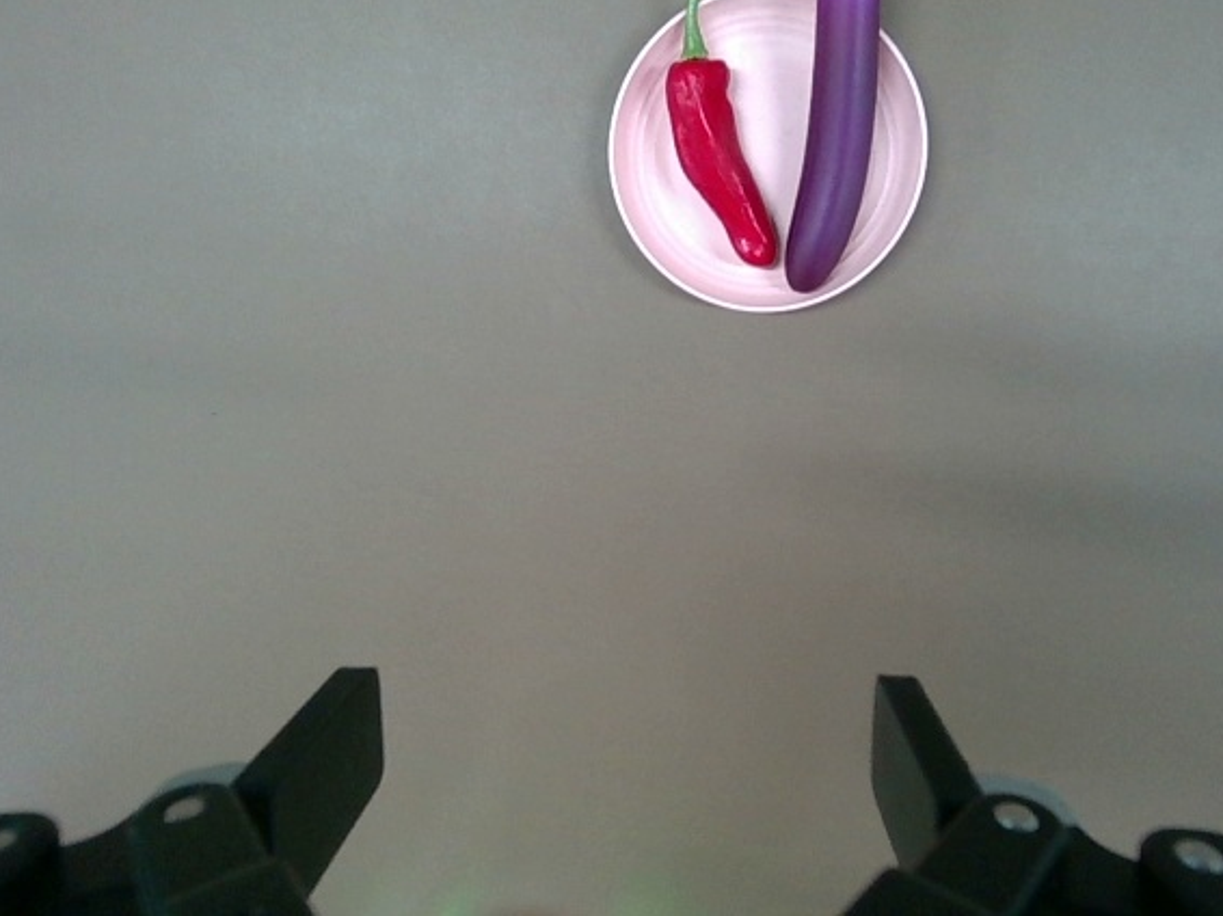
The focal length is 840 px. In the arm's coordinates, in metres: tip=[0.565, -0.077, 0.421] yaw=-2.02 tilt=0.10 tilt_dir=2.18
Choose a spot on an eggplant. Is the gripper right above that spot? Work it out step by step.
Eggplant: pixel (835, 169)
Where the gripper would land: (695, 390)
Gap right in the picture ~ 0.086 m
Gap up in the picture ~ 0.140 m
Picture right, in the arm's axes = (cos(yaw), sin(yaw)) = (cos(-2.02), sin(-2.02)) = (-0.434, -0.901)
Picture up, in the arm's axes = (-sin(yaw), cos(yaw)) = (0.901, -0.434)
Move = gap right * picture right + gap up * picture up = 0.086 * (-0.434, -0.901) + 0.140 * (0.901, -0.434) = (0.089, -0.138) m
New position = tip + move = (0.565, -0.077) + (0.089, -0.138) = (0.654, -0.215) m
Length of the move = sqrt(0.089**2 + (-0.138)**2) = 0.164 m
Lined up (within 0.02 m)? 0.164 >= 0.02, so no
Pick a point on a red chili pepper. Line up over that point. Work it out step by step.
Red chili pepper: pixel (696, 83)
Where the gripper would land: (695, 390)
Gap right in the picture ~ 0.005 m
Gap up in the picture ~ 0.194 m
Picture right, in the arm's axes = (cos(yaw), sin(yaw)) = (cos(-2.02), sin(-2.02)) = (-0.434, -0.901)
Picture up, in the arm's axes = (-sin(yaw), cos(yaw)) = (0.901, -0.434)
Move = gap right * picture right + gap up * picture up = 0.005 * (-0.434, -0.901) + 0.194 * (0.901, -0.434) = (0.173, -0.089) m
New position = tip + move = (0.565, -0.077) + (0.173, -0.089) = (0.738, -0.166) m
Length of the move = sqrt(0.173**2 + (-0.089)**2) = 0.195 m
Lined up already (within 0.02 m)? 0.195 >= 0.02, so no
